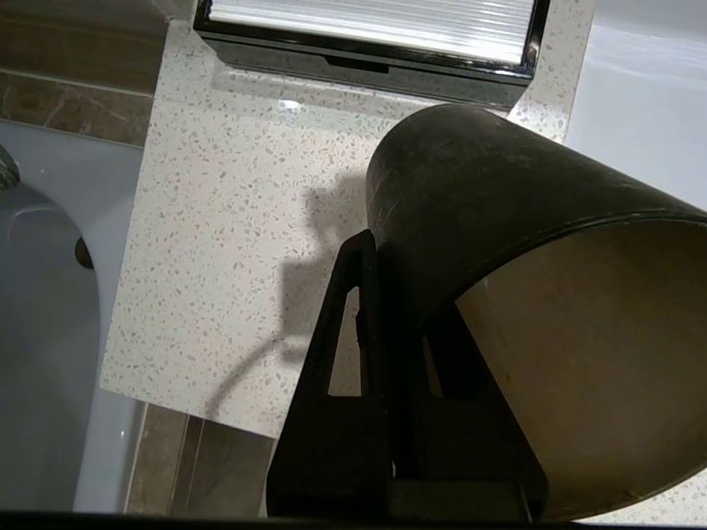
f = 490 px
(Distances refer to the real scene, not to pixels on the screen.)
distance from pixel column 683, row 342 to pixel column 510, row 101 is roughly 9.6 inches
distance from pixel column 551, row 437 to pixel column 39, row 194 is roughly 28.7 inches
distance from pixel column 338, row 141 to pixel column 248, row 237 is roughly 4.0 inches
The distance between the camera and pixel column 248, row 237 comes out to 15.0 inches.
